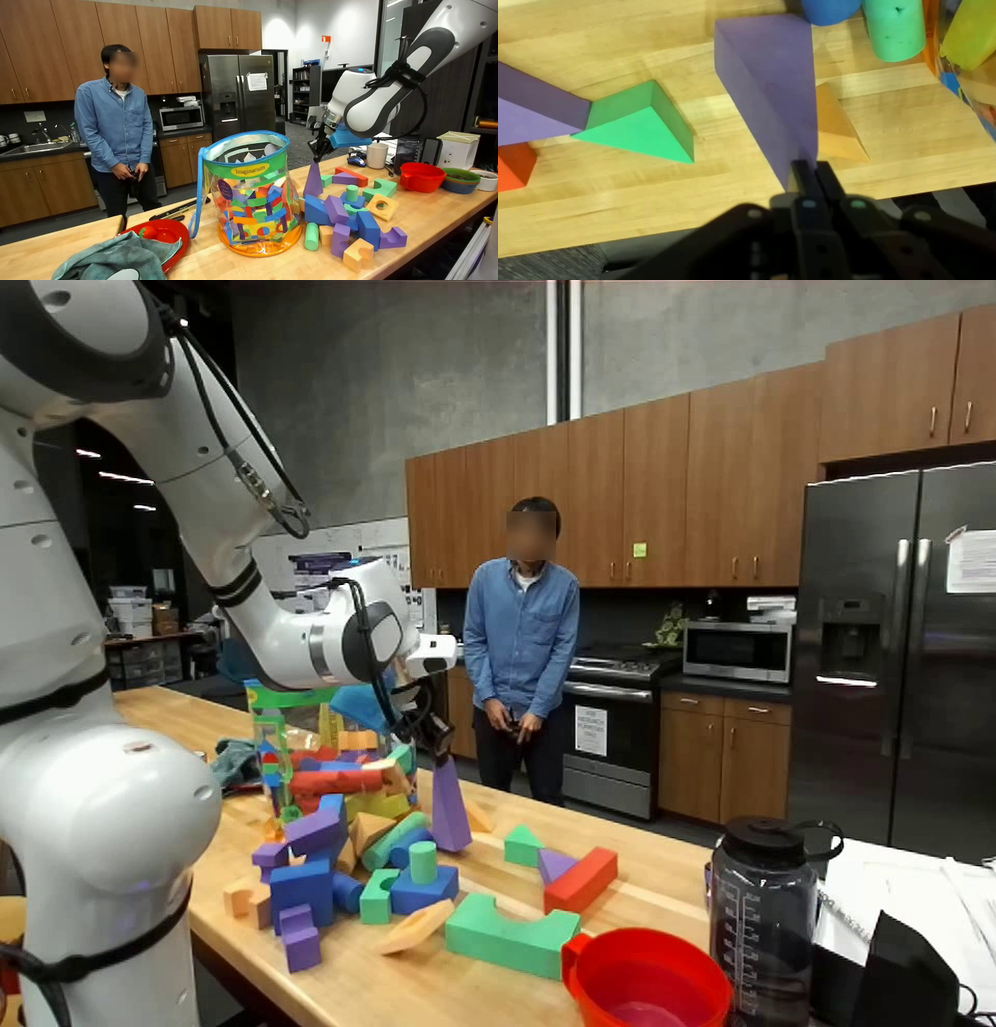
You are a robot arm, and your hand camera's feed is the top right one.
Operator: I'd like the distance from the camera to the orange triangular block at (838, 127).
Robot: 295 mm
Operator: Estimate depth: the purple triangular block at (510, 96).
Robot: 271 mm
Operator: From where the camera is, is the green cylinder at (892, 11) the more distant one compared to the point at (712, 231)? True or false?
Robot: True
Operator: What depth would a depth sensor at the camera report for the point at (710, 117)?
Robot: 346 mm
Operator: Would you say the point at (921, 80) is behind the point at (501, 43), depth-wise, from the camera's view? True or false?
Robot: True
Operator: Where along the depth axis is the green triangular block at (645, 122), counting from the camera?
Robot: 294 mm
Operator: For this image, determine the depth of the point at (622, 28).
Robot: 278 mm
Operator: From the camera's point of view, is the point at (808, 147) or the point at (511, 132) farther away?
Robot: The point at (511, 132)
